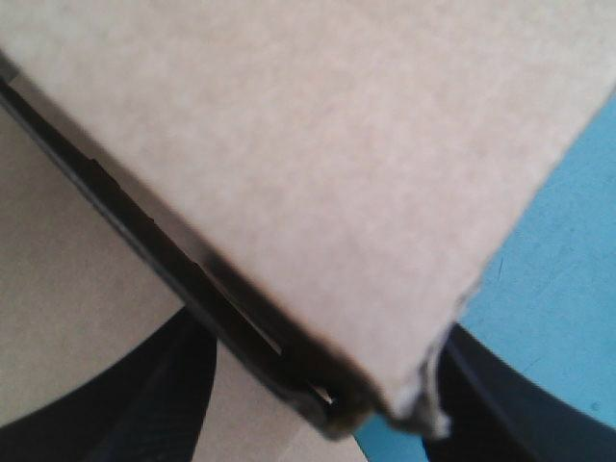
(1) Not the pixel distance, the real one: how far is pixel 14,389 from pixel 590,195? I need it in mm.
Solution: 321 mm.
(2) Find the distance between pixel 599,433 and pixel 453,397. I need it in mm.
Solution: 27 mm.
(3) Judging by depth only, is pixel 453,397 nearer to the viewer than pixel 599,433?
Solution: No.
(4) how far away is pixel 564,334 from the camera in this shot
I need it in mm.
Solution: 239 mm.
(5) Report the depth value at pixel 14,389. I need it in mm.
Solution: 252 mm.
